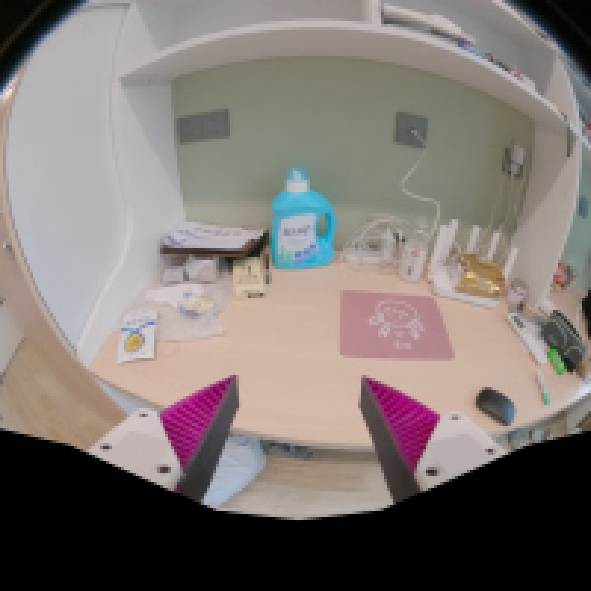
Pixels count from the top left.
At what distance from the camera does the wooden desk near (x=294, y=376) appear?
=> about 46.4 centimeters
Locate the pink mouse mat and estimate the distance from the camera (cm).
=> (x=394, y=323), 56.3 centimeters
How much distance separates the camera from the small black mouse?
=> about 34.6 centimeters
